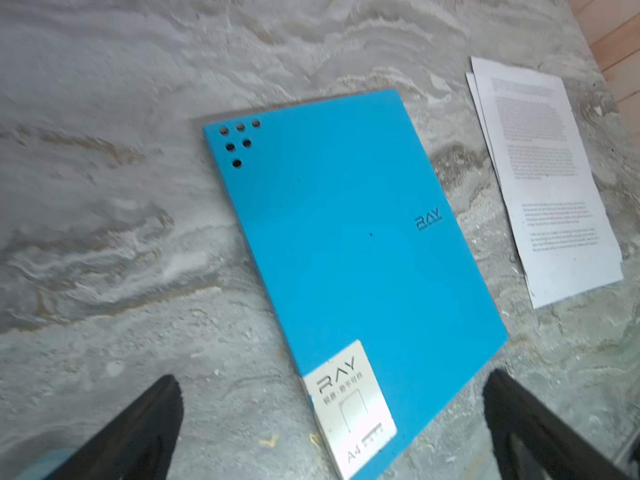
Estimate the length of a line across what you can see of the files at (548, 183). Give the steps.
Actual span ≈ 32.7 cm
Edges: (515, 67), (580, 293)
Span in pixels = sqrt((580 - 515)^2 + (293 - 67)^2) = 235 px
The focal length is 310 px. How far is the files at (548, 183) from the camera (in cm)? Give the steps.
Distance = focal length * actual span / span in pixels = 310 * 32.7 / 235 = 43.1 cm
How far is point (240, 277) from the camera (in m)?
0.266
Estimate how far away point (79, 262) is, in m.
0.229
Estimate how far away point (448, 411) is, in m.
0.309
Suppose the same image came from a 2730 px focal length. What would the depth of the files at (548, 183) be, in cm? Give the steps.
Distance = focal length * actual span / span in pixels = 2730 * 32.7 / 235 = 379.9 cm
